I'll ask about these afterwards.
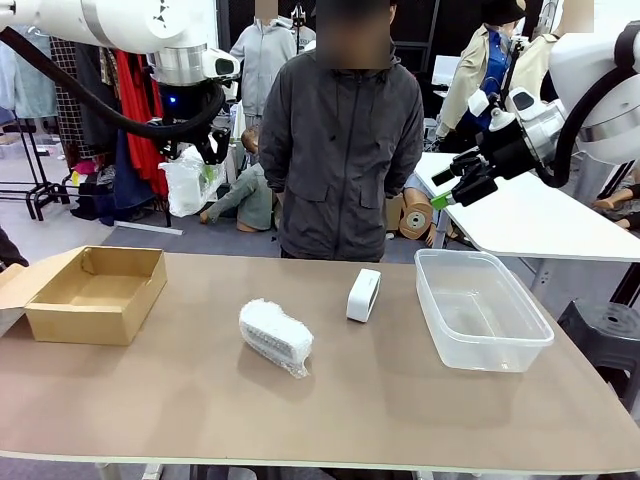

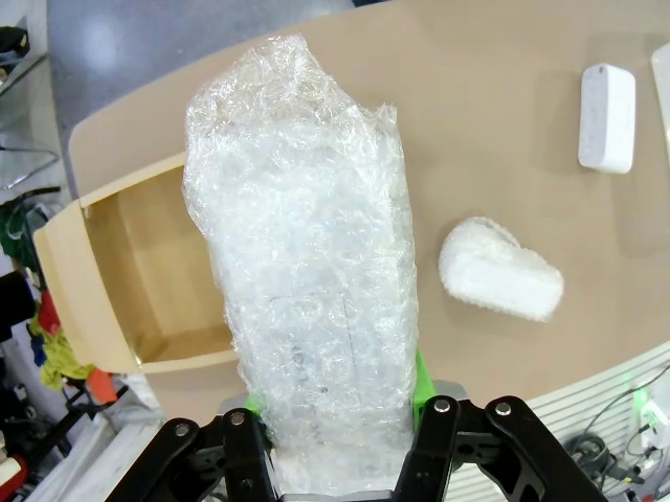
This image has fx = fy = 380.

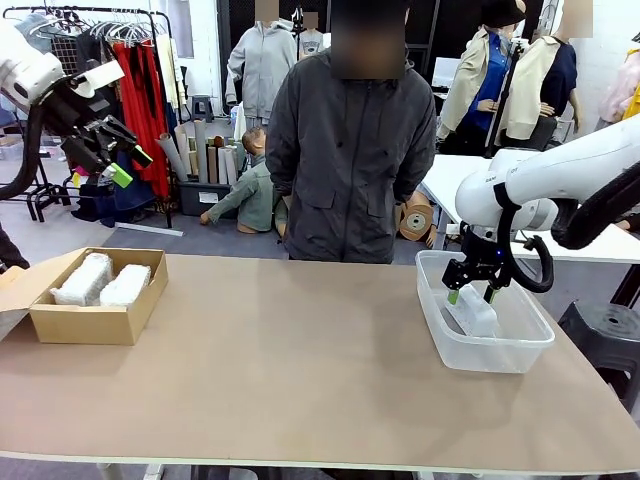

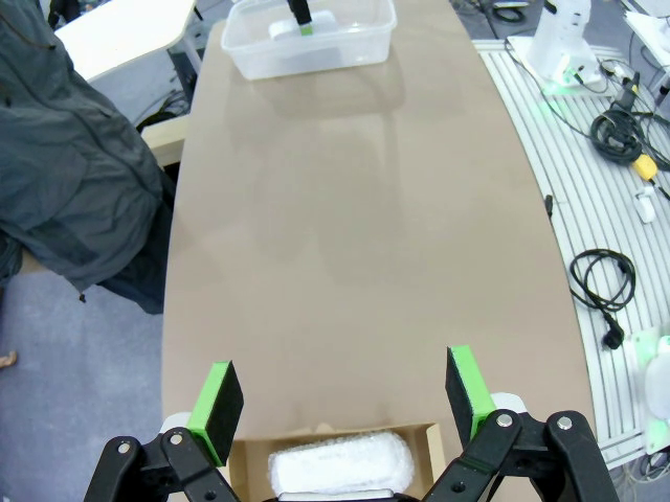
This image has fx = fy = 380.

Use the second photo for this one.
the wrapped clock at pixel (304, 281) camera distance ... 9 cm
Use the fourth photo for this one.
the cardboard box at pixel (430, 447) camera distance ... 35 cm
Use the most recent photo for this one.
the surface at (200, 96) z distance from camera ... 71 cm
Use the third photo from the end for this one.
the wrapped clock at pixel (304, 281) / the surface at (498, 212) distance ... 43 cm
